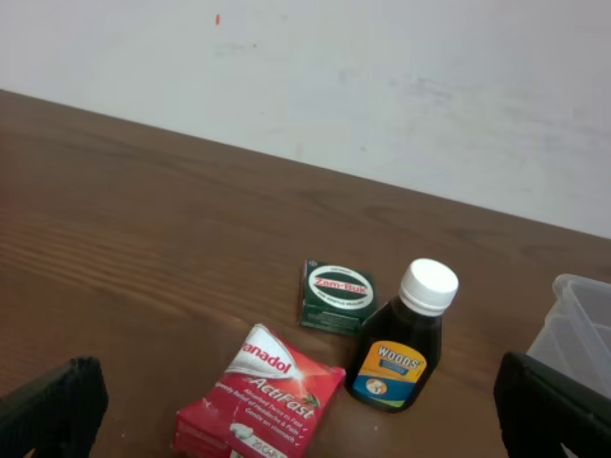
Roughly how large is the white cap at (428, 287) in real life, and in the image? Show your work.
Physical size ≈ 3.2 cm
Opposite edges: (416, 312), (440, 264)
Size in pixels = √((440 − 416)² + (312 − 264)²) = 54 px
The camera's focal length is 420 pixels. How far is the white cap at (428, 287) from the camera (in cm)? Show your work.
Depth = focal length × physical size ÷ size in pixels = 420 × 3.2 ÷ 54 = 24.9 cm
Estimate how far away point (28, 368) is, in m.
0.263
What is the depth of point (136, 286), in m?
0.342
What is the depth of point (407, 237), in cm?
49.6
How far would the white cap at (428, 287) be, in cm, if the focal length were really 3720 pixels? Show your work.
Depth = focal length × physical size ÷ size in pixels = 3720 × 3.2 ÷ 54 = 220.4 cm
